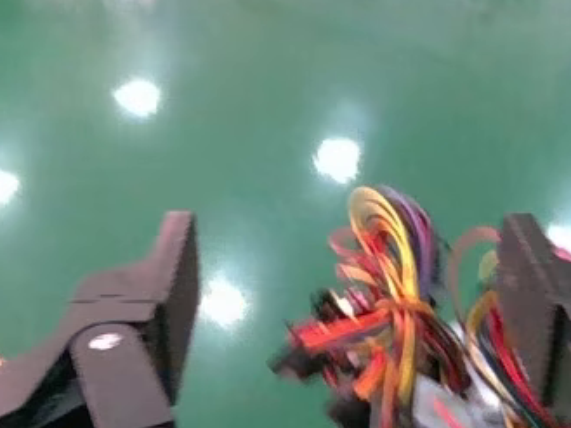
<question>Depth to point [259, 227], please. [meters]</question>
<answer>Maybe 2.096m.</answer>
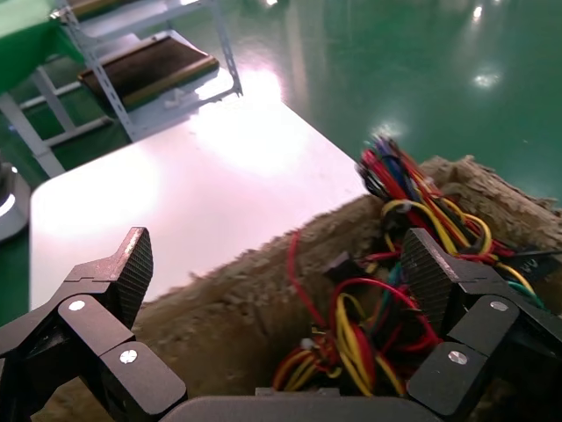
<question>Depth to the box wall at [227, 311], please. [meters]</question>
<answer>Maybe 0.212m.</answer>
